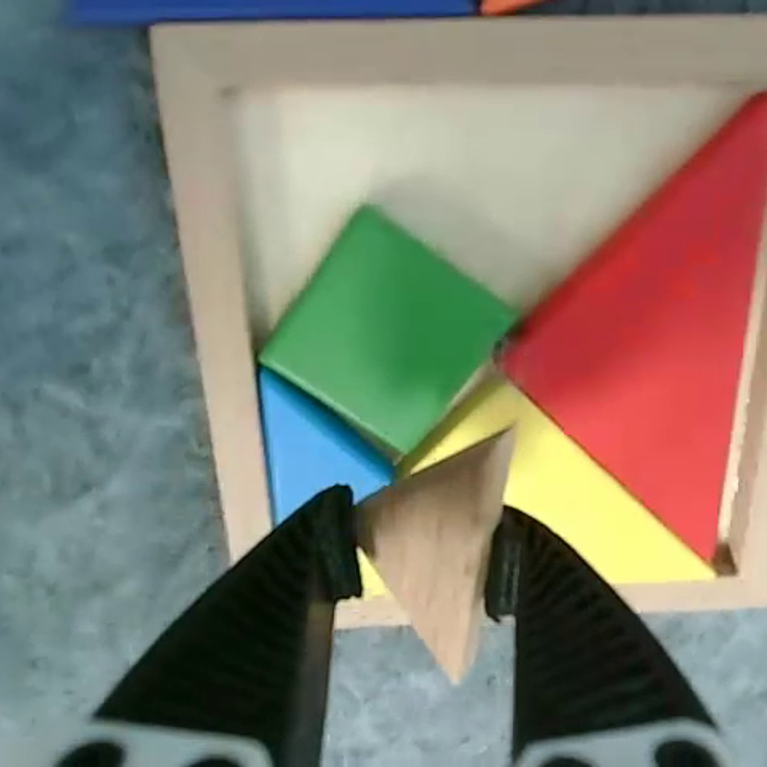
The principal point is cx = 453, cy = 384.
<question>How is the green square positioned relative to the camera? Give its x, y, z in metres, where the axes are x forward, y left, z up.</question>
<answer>0.135, 0.012, 0.010</answer>
